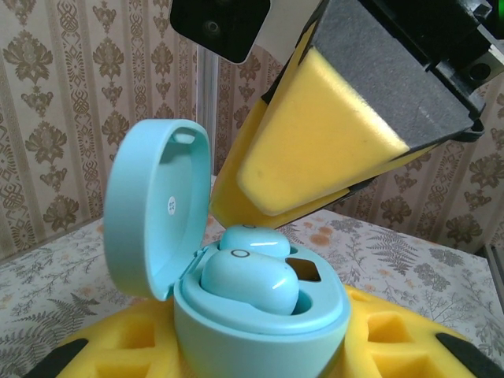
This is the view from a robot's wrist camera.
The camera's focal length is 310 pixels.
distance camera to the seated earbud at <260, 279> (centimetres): 6
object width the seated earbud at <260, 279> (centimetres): 1
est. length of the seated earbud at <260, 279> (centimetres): 2
